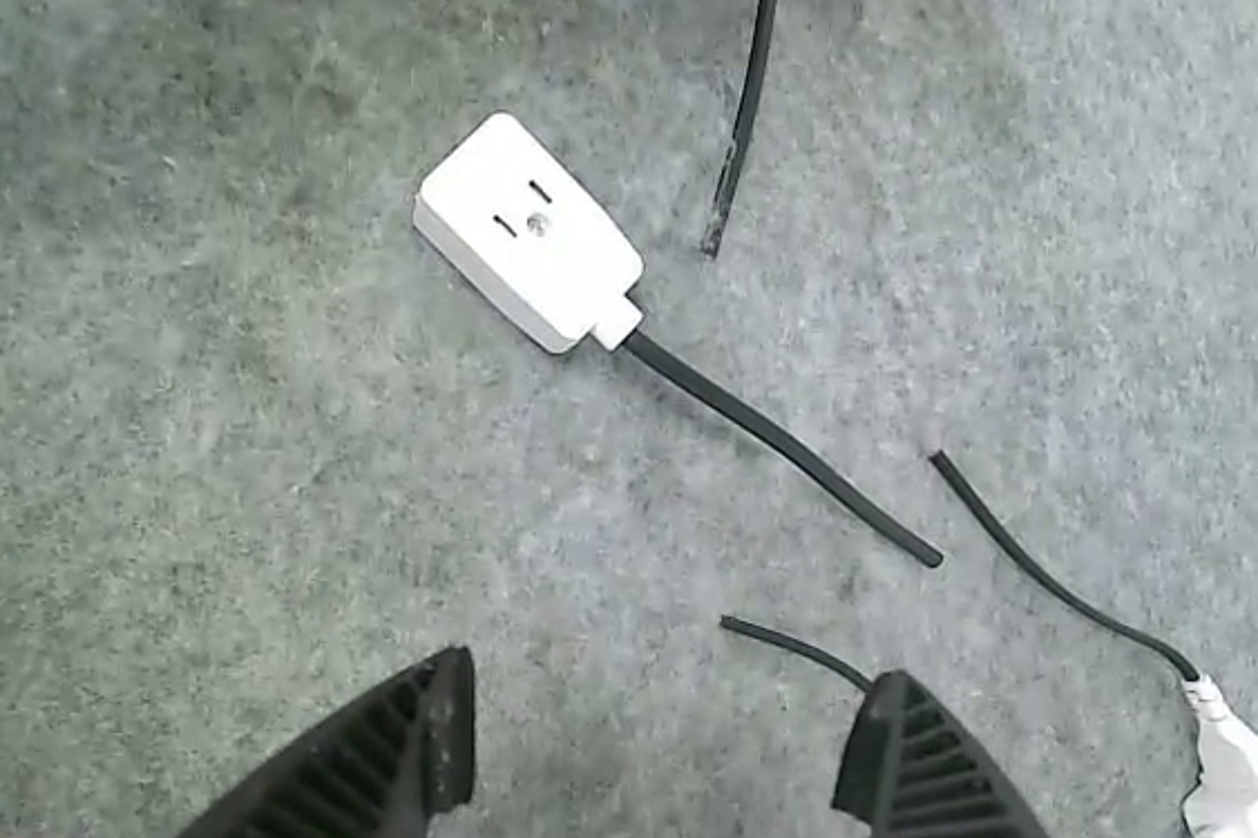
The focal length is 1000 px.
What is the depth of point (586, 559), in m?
0.26
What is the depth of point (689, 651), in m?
0.27
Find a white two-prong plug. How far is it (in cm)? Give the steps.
Location: (501, 206)
Opposite edges: (449, 156), (627, 334)
Size in pixels = √((627 - 449)² + (334 - 156)²) = 252 px
Physical size ≈ 5.7 cm
Distance from the camera = focal length · physical size / size in pixels = 1000 · 5.7 / 252 = 22.6 cm
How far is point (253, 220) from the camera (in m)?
0.23
